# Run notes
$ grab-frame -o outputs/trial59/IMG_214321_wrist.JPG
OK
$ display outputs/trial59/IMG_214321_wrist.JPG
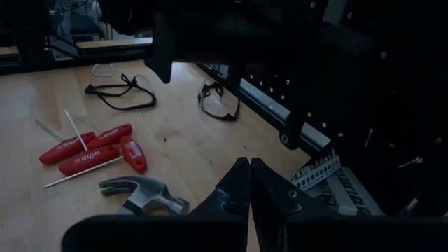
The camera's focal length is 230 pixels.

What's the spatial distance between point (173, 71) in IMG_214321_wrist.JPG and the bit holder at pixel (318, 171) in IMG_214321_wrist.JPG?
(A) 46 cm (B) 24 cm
(A) 46 cm
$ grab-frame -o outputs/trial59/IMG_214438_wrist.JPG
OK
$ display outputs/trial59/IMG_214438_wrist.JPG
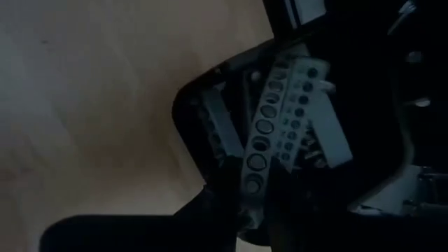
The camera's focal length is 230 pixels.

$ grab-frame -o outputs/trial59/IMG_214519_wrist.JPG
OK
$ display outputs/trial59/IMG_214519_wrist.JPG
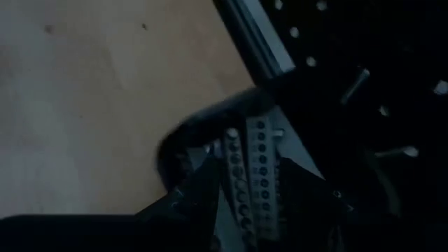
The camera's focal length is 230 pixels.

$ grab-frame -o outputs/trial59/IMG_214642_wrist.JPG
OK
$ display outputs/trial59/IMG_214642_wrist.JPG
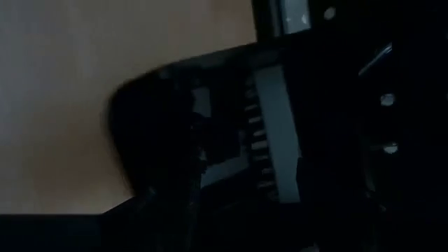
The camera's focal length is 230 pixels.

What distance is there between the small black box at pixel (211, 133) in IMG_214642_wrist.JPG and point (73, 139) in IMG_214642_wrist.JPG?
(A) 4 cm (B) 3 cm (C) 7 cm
(C) 7 cm
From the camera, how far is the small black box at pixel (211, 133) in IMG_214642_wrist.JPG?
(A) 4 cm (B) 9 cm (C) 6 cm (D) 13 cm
(D) 13 cm
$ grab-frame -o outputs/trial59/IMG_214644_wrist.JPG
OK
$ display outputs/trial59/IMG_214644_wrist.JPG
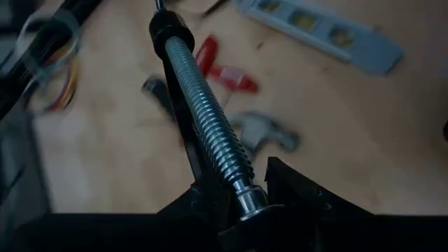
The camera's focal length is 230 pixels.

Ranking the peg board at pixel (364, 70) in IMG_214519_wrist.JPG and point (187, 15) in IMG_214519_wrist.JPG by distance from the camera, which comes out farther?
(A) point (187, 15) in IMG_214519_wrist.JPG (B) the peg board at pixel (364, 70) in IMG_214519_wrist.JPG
(A) point (187, 15) in IMG_214519_wrist.JPG
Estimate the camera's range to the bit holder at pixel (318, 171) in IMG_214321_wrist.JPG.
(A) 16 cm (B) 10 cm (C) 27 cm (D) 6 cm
(C) 27 cm
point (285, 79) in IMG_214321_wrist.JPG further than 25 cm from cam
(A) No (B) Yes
(B) Yes
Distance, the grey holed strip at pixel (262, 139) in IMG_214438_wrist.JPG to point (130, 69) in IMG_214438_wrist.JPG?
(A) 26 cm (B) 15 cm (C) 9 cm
(C) 9 cm
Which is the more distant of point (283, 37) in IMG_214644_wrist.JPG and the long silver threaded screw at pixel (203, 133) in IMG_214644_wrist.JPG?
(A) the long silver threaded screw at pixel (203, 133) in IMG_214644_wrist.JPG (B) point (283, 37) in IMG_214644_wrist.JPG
(B) point (283, 37) in IMG_214644_wrist.JPG
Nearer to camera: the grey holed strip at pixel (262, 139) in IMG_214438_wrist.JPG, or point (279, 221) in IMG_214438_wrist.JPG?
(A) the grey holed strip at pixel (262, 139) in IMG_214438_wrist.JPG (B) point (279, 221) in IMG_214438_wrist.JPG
(B) point (279, 221) in IMG_214438_wrist.JPG
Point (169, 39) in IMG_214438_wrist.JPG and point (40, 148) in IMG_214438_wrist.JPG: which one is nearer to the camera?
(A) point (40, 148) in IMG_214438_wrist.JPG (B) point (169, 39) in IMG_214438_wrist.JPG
(A) point (40, 148) in IMG_214438_wrist.JPG
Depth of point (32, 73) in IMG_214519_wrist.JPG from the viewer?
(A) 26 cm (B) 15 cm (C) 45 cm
(B) 15 cm
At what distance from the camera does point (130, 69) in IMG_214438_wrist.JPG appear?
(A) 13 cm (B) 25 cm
(A) 13 cm
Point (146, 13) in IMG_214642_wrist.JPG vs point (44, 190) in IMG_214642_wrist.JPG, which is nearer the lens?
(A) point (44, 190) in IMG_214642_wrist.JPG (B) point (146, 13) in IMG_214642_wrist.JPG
(A) point (44, 190) in IMG_214642_wrist.JPG
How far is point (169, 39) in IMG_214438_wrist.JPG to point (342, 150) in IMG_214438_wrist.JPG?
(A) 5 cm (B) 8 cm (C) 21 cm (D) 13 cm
(D) 13 cm
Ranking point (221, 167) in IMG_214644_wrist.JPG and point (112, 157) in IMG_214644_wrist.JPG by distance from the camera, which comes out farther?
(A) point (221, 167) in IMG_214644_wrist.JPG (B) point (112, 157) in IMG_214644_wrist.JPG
(B) point (112, 157) in IMG_214644_wrist.JPG
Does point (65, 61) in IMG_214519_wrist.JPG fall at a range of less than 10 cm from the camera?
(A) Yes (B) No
(B) No
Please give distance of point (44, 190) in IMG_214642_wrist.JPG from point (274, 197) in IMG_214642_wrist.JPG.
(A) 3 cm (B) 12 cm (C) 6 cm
(B) 12 cm
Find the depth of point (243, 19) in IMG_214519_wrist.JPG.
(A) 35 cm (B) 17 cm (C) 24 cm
(C) 24 cm
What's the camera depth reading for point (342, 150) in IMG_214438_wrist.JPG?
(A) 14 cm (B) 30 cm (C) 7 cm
(A) 14 cm
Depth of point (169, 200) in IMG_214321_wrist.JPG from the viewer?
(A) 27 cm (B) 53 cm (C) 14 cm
(A) 27 cm
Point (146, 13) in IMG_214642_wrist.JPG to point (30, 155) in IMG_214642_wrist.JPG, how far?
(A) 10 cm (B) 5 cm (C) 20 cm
(A) 10 cm
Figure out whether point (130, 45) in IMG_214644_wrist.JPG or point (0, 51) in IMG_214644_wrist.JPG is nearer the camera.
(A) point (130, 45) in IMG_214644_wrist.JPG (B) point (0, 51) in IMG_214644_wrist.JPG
(A) point (130, 45) in IMG_214644_wrist.JPG
